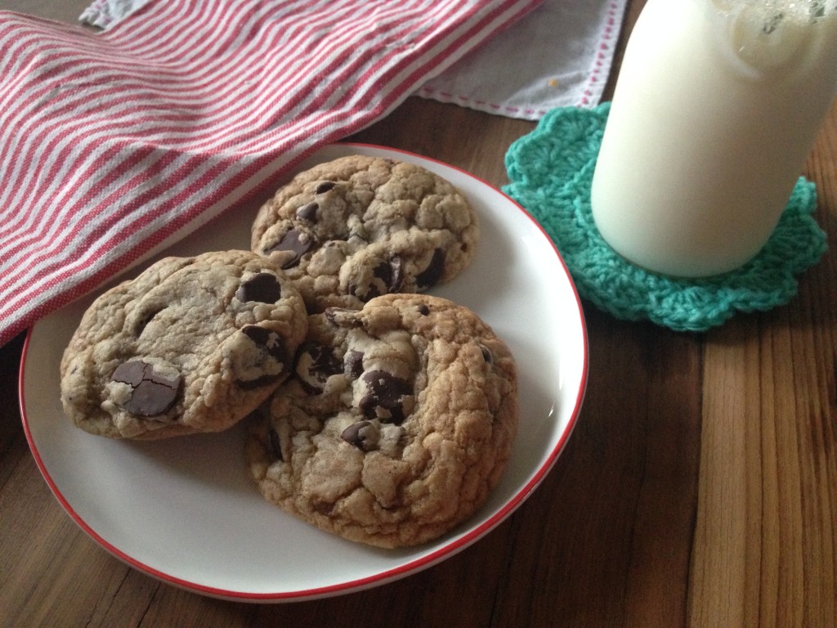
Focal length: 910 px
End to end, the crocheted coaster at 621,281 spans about 12.6 cm.
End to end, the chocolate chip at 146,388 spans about 2.0 cm.
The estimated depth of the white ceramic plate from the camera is 29.3 cm.
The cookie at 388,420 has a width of 8.7 cm.
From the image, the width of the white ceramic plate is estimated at 17.2 cm.
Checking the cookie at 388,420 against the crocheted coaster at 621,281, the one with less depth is the cookie.
